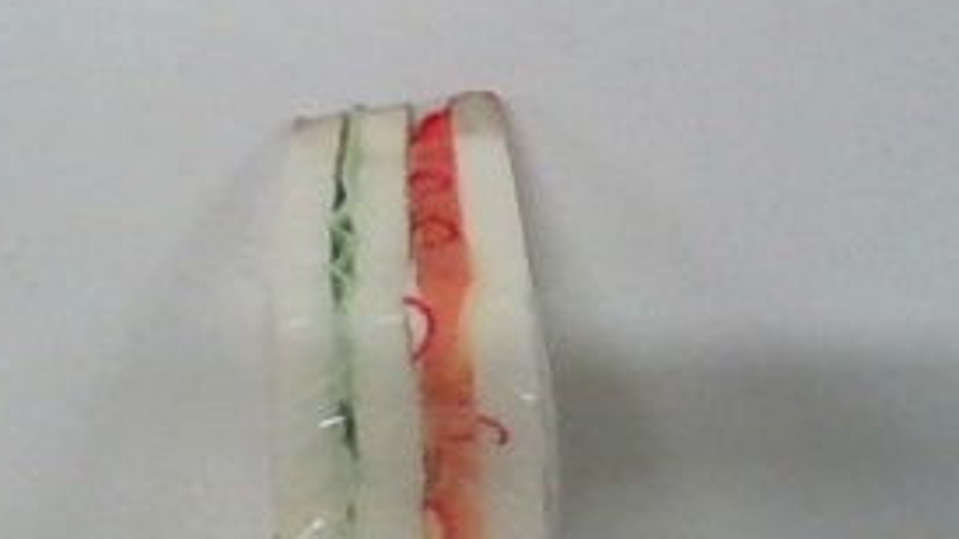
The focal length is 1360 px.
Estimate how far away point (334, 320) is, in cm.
24.8
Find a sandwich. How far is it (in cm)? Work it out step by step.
Location: (397, 463)
Opposite edges: (274, 460), (554, 460)
Span in pixels = 554 - 274 = 280 px
Real span: about 5.1 cm
Distance = focal length * real span / span in pixels = 1360 * 5.1 / 280 = 24.8 cm
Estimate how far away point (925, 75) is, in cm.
30.1
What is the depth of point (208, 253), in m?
0.303
